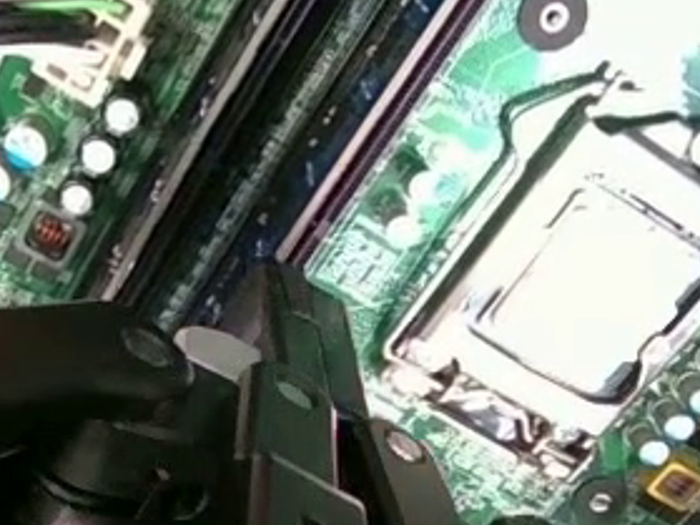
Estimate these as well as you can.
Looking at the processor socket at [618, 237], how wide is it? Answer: 0.049m.
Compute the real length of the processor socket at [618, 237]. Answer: 0.072m.
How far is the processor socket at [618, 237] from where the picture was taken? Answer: 0.187m.
